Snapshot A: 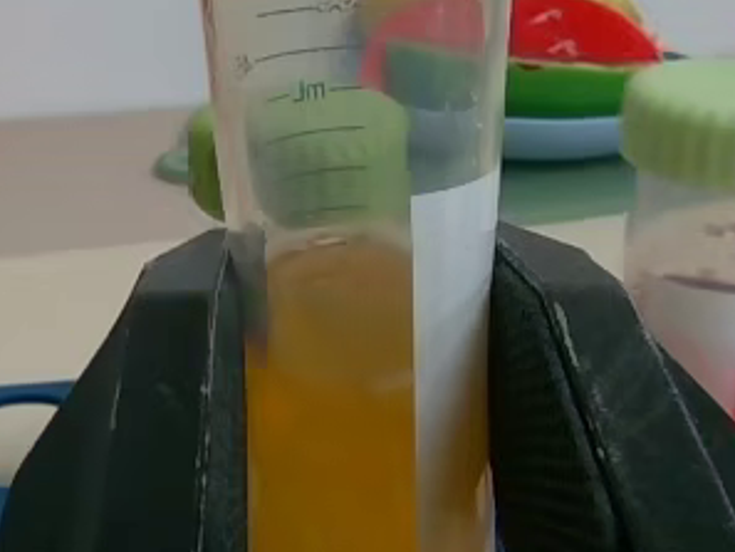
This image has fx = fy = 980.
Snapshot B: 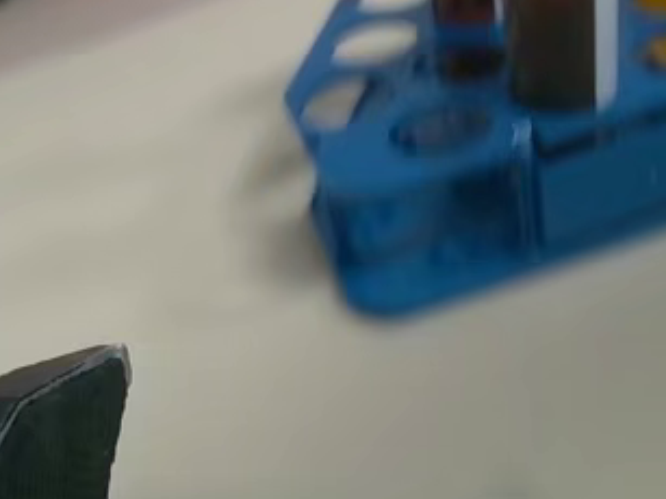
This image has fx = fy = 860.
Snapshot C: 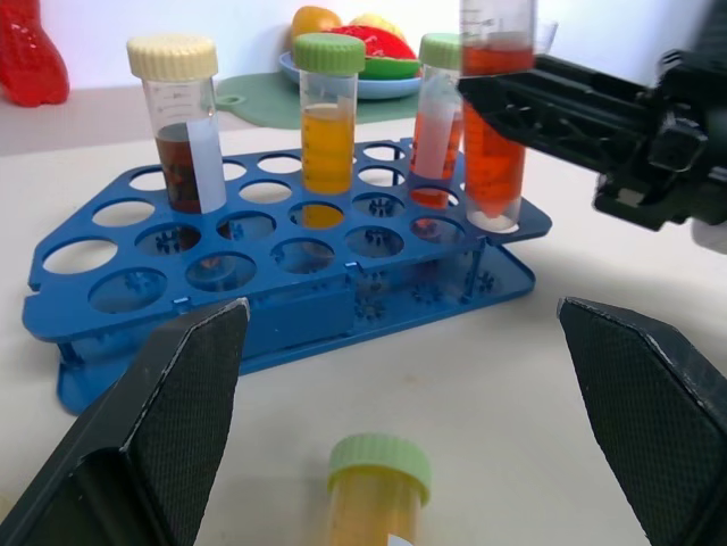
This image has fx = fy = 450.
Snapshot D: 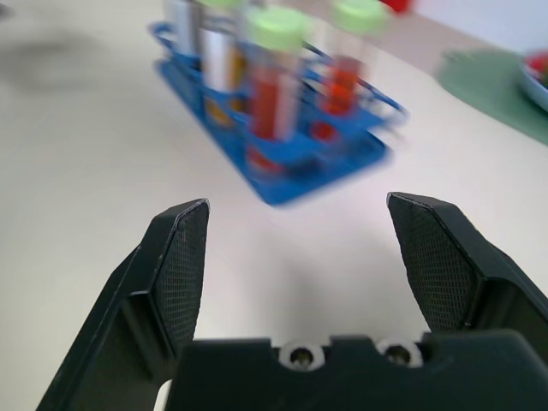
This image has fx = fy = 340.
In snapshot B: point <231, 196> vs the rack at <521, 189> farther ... Point <231, 196>.
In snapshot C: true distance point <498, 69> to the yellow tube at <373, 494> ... 0.16 metres.
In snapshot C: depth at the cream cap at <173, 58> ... 0.18 metres.
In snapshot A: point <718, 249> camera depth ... 0.16 metres.
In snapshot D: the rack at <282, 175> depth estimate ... 0.25 metres.
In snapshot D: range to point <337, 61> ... 0.22 metres.
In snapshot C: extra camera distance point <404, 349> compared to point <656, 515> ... 0.15 metres.
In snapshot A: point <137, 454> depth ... 0.07 metres.
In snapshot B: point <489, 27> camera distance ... 0.26 metres.
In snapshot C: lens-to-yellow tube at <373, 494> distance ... 0.14 metres.
